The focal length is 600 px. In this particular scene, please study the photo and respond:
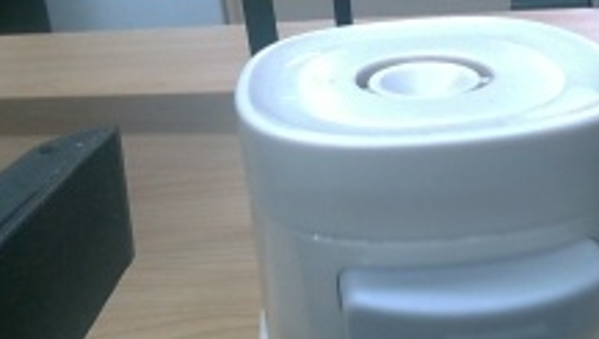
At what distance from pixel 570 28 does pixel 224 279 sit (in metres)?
0.432

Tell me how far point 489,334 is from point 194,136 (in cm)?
34.6

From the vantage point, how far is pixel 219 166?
1.164 ft

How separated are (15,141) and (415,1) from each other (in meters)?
1.376

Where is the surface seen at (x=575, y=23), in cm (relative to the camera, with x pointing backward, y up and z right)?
(-54.2, 13.9, 26.4)

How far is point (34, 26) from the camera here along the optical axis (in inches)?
66.06

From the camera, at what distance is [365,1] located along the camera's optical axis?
1655 mm

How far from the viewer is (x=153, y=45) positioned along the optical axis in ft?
2.106

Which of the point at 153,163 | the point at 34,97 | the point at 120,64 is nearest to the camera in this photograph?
the point at 153,163

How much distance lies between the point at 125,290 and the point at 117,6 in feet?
5.655

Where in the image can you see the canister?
(437, 219)

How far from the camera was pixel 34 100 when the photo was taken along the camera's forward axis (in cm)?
51.4

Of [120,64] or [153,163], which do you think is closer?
[153,163]

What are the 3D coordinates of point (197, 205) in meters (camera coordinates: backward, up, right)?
(-0.317, -0.018, -0.052)

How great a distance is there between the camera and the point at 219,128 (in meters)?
0.408

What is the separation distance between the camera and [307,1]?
5.564 feet

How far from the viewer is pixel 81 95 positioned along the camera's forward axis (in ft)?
1.674

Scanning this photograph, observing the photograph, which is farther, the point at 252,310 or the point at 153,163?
the point at 153,163
